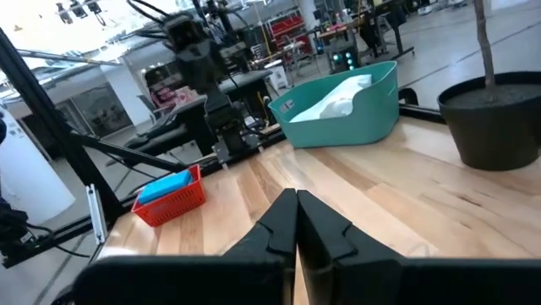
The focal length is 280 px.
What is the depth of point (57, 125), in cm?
62.2
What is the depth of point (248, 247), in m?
0.062
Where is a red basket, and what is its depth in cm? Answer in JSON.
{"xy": [162, 210], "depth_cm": 57.3}
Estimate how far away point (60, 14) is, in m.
4.342
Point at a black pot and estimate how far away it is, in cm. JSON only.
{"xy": [494, 130], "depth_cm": 32.8}
